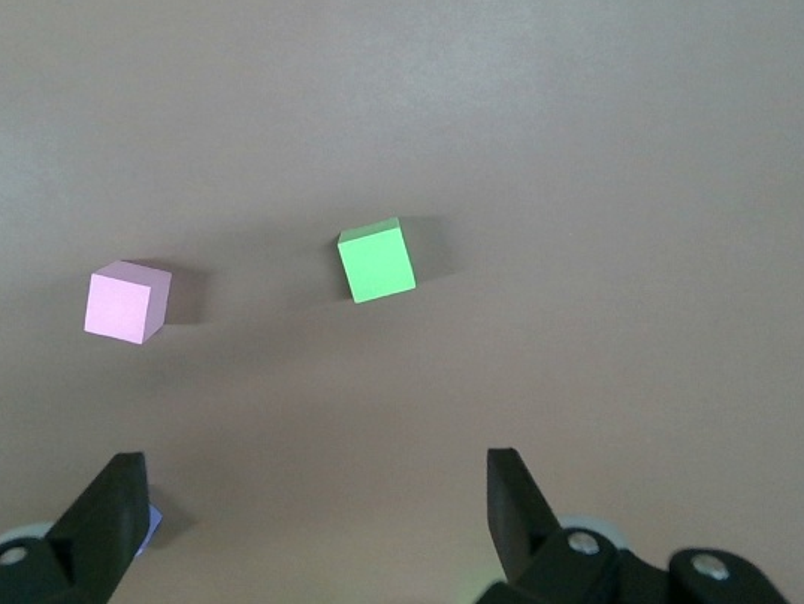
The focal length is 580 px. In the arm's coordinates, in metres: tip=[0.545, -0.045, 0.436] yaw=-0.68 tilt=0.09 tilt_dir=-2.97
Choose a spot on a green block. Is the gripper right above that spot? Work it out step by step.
Green block: at (375, 259)
Spot straight below the gripper: (366, 236)
Offset right in the picture ≈ 0.008 m
Offset up in the picture ≈ -0.022 m
Picture right, in the arm's axes = (cos(yaw), sin(yaw)) = (cos(-0.68), sin(-0.68)) = (0.778, -0.629)
Picture up, in the arm's axes = (-sin(yaw), cos(yaw)) = (0.629, 0.778)
Move = offset right · picture right + offset up · picture up = 0.008 · (0.778, -0.629) + (-0.022) · (0.629, 0.778) = (-0.008, -0.022) m
Goal = tip + move = (0.545, -0.045) + (-0.008, -0.022) = (0.537, -0.067) m
Length of the move = √((-0.008)² + (-0.022)²) = 0.023 m
Lined up (within 0.02 m)? 0.023 ≥ 0.02, so no
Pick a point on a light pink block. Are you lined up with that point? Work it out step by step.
Light pink block: at (126, 308)
Spot straight below the gripper: (366, 236)
Offset right in the picture ≈ -0.231 m
Offset up in the picture ≈ -0.069 m
Picture right, in the arm's axes = (cos(yaw), sin(yaw)) = (cos(-0.68), sin(-0.68)) = (0.778, -0.629)
Picture up, in the arm's axes = (-sin(yaw), cos(yaw)) = (0.629, 0.778)
Move = offset right · picture right + offset up · picture up = -0.231 · (0.778, -0.629) + (-0.069) · (0.629, 0.778) = (-0.223, 0.092) m
Goal = tip + move = (0.545, -0.045) + (-0.223, 0.092) = (0.322, 0.047) m
Length of the move = √((-0.223)² + 0.092²) = 0.241 m
Lined up (within 0.02 m)? 0.241 ≥ 0.02, so no
